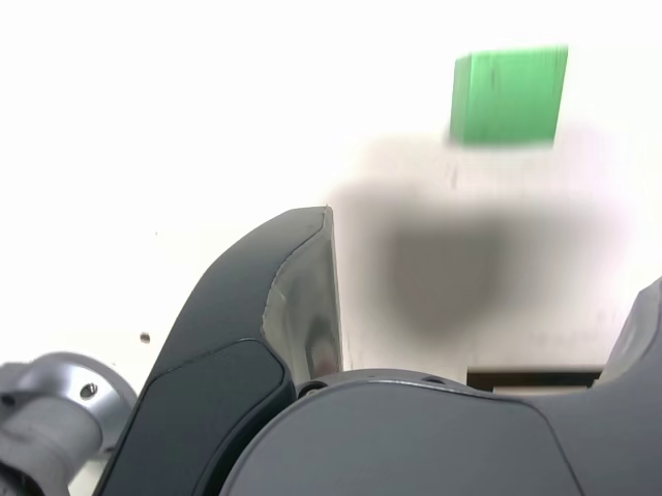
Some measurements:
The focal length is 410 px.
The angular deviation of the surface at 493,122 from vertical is 87°.
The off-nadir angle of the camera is 23°.
